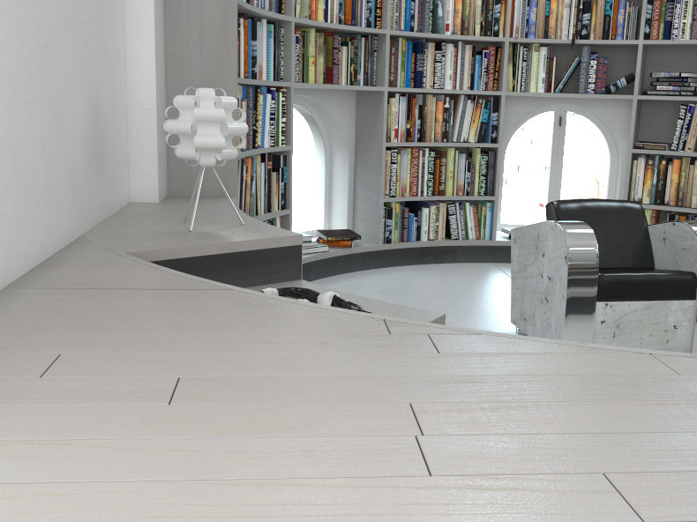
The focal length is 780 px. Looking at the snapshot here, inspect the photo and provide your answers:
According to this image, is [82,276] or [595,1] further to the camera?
[595,1]

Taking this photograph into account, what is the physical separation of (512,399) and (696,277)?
2.68 meters

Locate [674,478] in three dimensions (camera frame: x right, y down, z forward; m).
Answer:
(0.45, 0.30, 1.07)

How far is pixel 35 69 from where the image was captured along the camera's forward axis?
89.0 inches

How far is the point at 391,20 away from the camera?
5399 mm

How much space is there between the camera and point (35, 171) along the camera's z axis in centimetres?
227

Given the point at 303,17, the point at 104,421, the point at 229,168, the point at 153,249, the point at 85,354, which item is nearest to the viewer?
the point at 104,421

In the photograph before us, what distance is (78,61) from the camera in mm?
2713

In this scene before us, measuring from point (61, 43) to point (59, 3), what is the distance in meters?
0.12

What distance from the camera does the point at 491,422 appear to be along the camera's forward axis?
125 centimetres

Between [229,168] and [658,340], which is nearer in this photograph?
[658,340]

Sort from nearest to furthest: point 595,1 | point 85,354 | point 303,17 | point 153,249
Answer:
point 85,354, point 153,249, point 303,17, point 595,1

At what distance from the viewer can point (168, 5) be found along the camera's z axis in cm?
374

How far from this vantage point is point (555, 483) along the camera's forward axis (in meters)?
1.05

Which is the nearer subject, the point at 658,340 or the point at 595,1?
the point at 658,340

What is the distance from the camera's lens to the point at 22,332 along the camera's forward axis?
165 centimetres

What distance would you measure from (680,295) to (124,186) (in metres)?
2.61

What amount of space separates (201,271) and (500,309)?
2.41 metres

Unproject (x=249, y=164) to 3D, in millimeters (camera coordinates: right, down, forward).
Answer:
(-557, -543, 4409)

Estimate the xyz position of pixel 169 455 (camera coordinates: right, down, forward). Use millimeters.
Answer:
(-252, 275, 1110)

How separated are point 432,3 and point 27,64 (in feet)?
12.6

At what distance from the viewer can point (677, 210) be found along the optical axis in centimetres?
552

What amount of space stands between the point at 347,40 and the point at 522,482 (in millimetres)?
4607
